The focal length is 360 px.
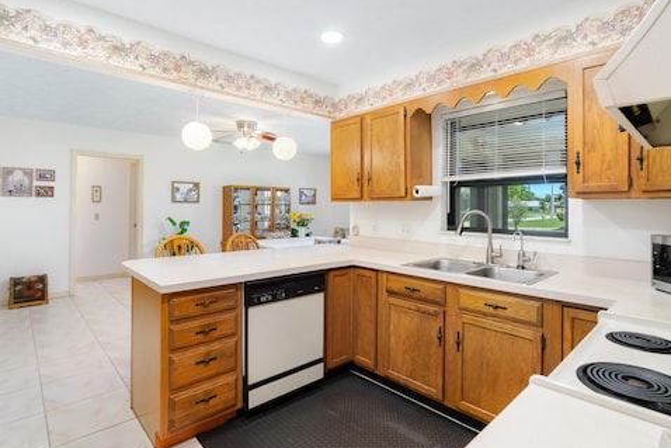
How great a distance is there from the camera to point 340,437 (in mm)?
2097

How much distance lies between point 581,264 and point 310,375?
189 cm

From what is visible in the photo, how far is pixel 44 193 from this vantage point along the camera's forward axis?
4.95 meters

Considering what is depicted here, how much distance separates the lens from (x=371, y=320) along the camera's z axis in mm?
2695

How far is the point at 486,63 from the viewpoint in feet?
8.23

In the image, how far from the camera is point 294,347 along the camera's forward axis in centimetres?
244

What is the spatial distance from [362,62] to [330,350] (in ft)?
7.62

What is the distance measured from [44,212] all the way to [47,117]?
129 centimetres

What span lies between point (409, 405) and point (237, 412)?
1082 mm

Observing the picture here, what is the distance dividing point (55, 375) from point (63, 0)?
2.61 m

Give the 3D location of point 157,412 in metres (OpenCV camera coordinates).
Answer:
(-0.92, 0.97, 1.95)

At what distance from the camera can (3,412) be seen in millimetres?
2312

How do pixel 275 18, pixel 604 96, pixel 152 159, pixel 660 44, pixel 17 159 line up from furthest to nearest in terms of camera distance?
pixel 152 159 > pixel 17 159 > pixel 275 18 > pixel 604 96 > pixel 660 44

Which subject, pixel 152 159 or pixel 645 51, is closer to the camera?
pixel 645 51

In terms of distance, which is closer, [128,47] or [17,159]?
[128,47]

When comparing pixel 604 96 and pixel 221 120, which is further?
pixel 221 120

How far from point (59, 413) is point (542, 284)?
9.63 ft

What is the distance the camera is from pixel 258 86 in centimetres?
303

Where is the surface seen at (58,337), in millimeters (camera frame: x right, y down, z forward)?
(-2689, 1093, 3604)

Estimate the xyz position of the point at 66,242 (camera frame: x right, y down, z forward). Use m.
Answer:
(-3.78, 0.24, 5.15)

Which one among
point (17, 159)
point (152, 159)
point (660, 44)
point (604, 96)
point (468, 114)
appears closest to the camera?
point (660, 44)

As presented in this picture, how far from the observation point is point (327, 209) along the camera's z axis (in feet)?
29.0

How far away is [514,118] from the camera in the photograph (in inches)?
103
